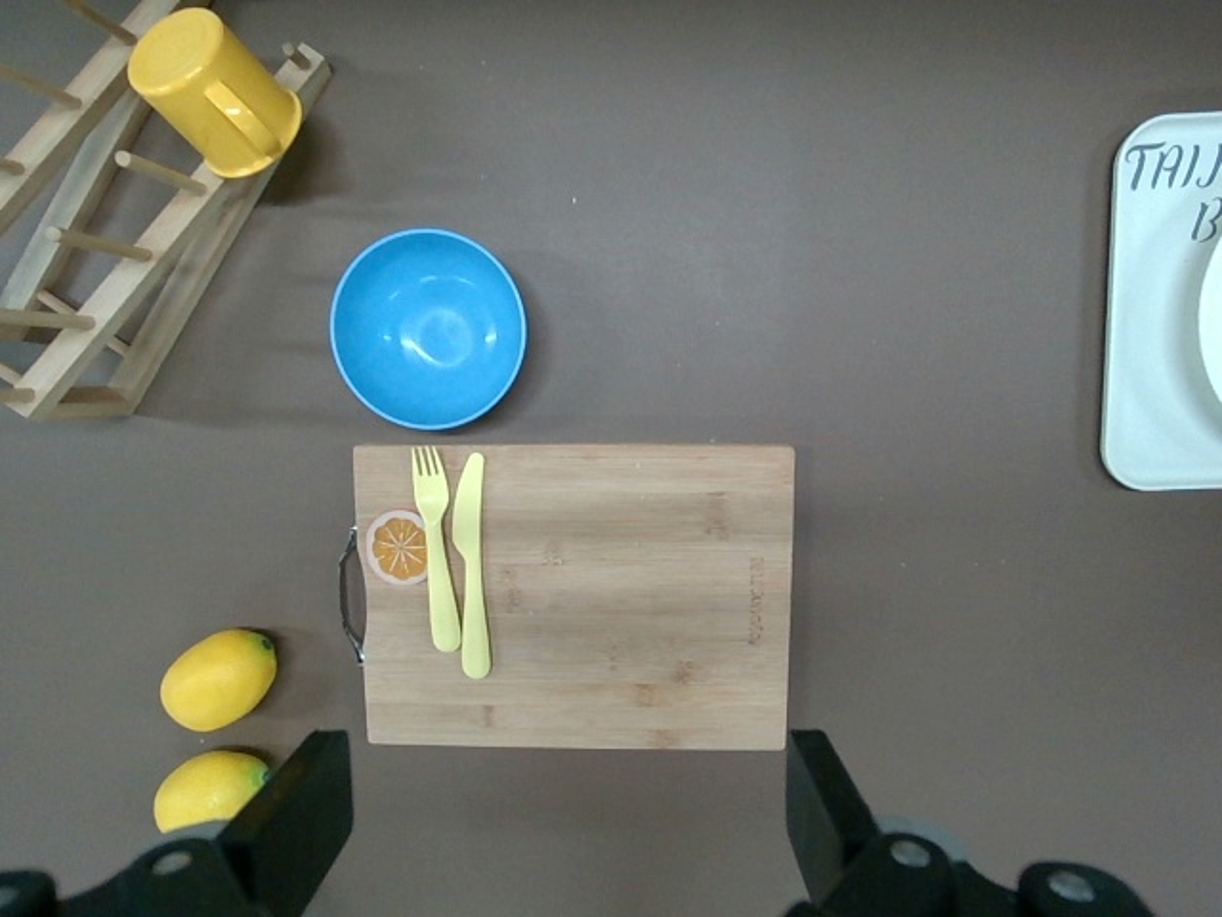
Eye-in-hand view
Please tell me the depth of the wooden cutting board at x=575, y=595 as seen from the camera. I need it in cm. 55.7cm
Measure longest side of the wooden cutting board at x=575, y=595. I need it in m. 0.344m
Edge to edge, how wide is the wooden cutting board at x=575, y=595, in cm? 23.5cm
